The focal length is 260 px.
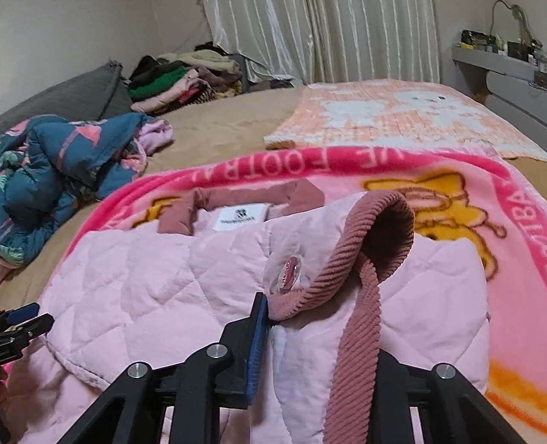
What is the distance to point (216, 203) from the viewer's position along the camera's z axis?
0.405 metres

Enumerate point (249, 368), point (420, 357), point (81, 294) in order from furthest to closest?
point (81, 294), point (420, 357), point (249, 368)

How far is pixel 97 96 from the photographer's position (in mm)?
1403

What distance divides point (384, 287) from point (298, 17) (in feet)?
8.156

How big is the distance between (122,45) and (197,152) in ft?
6.884

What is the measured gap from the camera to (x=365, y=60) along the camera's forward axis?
1.978 metres

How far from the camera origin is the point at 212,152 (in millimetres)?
718

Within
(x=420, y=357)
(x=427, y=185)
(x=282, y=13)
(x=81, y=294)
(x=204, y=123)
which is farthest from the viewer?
(x=282, y=13)

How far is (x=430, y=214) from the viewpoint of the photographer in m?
0.307

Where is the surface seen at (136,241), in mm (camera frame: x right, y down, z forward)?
(-160, 21, 277)

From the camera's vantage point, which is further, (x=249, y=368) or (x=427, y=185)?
(x=427, y=185)

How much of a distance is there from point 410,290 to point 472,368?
0.080 meters

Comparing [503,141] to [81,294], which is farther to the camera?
[503,141]

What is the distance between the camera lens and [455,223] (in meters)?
0.281

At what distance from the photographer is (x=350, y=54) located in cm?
196.8

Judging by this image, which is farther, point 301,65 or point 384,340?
point 301,65

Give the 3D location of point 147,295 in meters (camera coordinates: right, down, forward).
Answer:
(-0.109, 0.061, 0.199)

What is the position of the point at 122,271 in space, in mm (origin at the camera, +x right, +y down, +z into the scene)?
(-156, 48, 233)

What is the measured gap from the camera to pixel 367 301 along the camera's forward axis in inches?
3.17

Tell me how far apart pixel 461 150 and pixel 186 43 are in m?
2.731

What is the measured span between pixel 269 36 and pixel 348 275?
8.662 ft

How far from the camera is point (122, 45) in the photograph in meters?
1.702

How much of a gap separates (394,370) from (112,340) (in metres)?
0.207
